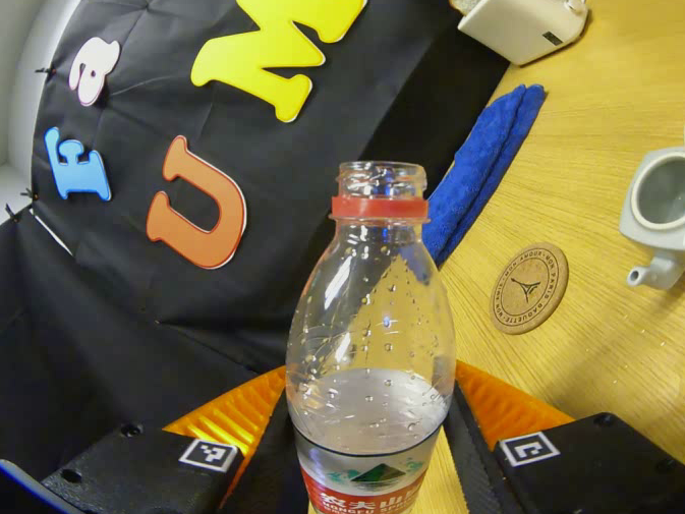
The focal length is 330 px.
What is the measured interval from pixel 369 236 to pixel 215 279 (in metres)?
0.713

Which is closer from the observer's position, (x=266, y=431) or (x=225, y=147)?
(x=266, y=431)

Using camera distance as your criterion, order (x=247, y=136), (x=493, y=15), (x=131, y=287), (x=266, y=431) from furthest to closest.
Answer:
(x=131, y=287), (x=247, y=136), (x=493, y=15), (x=266, y=431)

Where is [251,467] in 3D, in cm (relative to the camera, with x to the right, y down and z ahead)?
(-2.6, 6.5, 6.8)

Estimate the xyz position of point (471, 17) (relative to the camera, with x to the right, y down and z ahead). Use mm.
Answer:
(199, -432, 354)

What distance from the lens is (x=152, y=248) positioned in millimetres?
745

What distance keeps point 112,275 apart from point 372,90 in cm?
86.1

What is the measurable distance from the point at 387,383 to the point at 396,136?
1.827 ft

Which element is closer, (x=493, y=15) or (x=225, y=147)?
(x=493, y=15)

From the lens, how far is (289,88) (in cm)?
53.0

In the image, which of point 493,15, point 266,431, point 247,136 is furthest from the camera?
point 247,136

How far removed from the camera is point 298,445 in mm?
105

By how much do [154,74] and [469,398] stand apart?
2.713 feet

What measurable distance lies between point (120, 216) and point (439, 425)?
0.912m

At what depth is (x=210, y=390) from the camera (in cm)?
70.8

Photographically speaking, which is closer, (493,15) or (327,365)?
(327,365)

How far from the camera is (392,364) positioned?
0.303 ft

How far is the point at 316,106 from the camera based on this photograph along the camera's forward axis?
54.3 cm

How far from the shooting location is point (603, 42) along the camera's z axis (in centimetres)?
22.9

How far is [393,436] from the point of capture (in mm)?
92

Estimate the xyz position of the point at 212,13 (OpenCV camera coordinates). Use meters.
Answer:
(-0.298, -0.570, 0.462)

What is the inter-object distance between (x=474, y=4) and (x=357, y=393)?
61.2cm

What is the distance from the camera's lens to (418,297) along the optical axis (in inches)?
3.73
